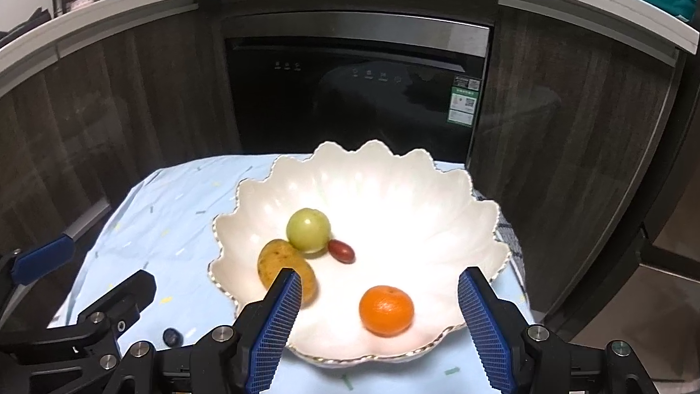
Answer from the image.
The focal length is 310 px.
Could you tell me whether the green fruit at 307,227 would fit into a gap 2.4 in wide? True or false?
True.
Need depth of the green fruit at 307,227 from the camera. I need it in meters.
0.300 m.
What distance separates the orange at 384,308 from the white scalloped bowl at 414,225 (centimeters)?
14.0 cm.
